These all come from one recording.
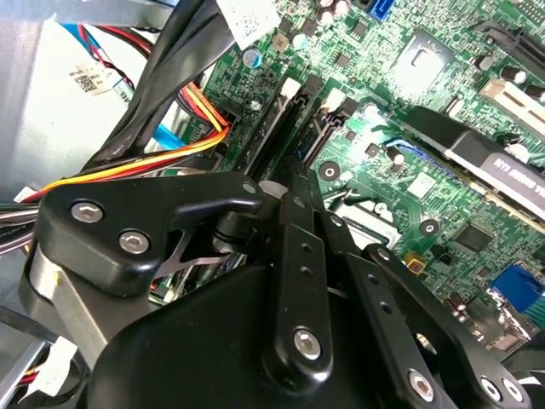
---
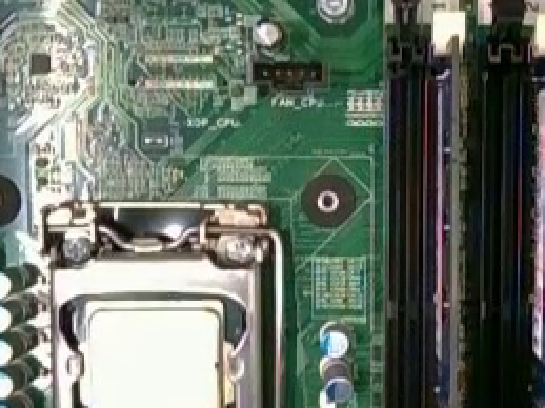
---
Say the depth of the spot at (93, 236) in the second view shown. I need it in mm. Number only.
192
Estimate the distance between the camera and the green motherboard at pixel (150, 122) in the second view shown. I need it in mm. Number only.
193
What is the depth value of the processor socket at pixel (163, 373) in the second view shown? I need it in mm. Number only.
189
